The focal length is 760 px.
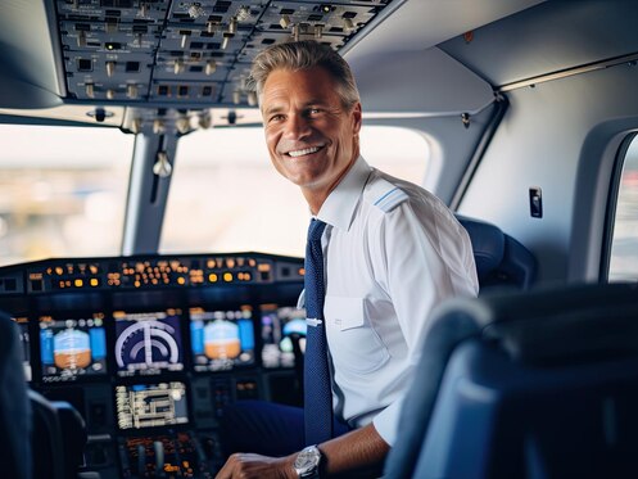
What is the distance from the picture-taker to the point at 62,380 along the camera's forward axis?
3.06 metres

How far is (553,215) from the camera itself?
3232mm

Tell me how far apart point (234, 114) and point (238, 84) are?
323mm

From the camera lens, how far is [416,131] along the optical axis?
3.82 meters

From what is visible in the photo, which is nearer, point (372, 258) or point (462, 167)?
point (372, 258)

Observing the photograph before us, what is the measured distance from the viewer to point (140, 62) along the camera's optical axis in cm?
271

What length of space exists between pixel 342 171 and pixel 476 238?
4.27 ft

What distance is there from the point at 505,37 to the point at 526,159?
64cm

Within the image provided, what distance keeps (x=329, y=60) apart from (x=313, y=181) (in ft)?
0.91

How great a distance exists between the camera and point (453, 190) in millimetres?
3990

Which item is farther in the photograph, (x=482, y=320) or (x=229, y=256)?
(x=229, y=256)

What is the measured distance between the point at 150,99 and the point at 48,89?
1.31ft

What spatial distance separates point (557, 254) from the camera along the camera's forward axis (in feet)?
10.6

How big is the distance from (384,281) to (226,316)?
178 cm

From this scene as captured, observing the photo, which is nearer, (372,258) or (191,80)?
(372,258)

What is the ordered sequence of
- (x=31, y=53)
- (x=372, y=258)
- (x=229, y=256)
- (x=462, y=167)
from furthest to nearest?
(x=462, y=167), (x=229, y=256), (x=31, y=53), (x=372, y=258)

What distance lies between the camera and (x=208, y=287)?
3086mm

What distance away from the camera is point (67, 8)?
2.08 m

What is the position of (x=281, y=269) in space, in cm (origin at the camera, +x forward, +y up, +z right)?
(322, -12, -16)

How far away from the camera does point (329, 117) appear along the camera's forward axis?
5.77 feet

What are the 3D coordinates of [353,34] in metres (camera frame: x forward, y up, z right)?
(2.61, 0.70, 0.12)

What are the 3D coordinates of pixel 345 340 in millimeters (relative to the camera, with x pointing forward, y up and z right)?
(1697, -226, 60)

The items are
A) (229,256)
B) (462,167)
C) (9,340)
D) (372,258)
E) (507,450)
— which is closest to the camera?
(507,450)
